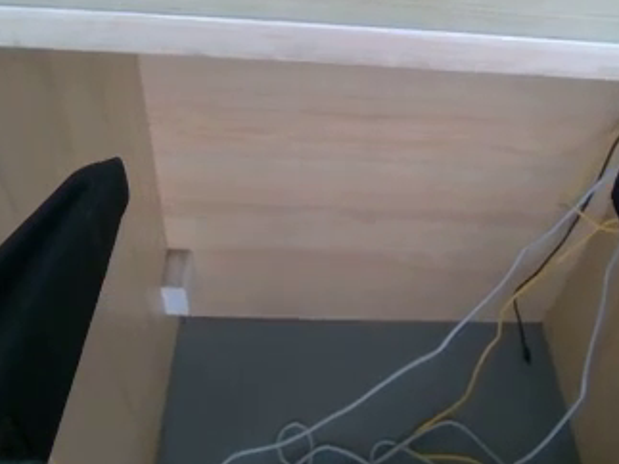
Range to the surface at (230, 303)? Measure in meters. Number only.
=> 1.20
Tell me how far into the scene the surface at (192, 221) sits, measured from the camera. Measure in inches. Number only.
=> 41
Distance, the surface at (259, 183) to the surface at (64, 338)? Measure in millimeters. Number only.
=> 868
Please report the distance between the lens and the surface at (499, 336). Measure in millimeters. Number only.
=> 1216
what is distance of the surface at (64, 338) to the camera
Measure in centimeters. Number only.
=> 10
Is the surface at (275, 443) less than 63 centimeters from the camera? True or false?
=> false
